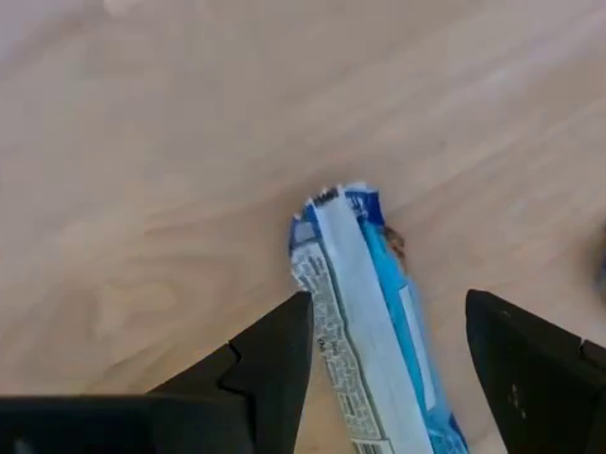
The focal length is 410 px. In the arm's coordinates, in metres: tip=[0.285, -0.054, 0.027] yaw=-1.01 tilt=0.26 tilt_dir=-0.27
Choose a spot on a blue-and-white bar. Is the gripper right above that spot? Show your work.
Blue-and-white bar: pixel (365, 317)
Going straight down, the gripper lands at: (365, 275)
Error right in the image ~ 0.001 m
Error up in the image ~ -0.016 m
Image right, in the arm's axes = (cos(yaw), sin(yaw)) = (cos(-1.01), sin(-1.01)) = (0.532, -0.847)
Image up, in the arm's axes = (-sin(yaw), cos(yaw)) = (0.847, 0.532)
Move = error right * image right + error up * image up = 0.001 * (0.532, -0.847) + (-0.016) * (0.847, 0.532) = (-0.013, -0.009) m
New position = tip + move = (0.285, -0.054) + (-0.013, -0.009) = (0.272, -0.063) m
Distance to move = sqrt((-0.013)**2 + (-0.009)**2) = 0.016 m
Lined up (within 0.02 m)? 0.016 < 0.02, so yes
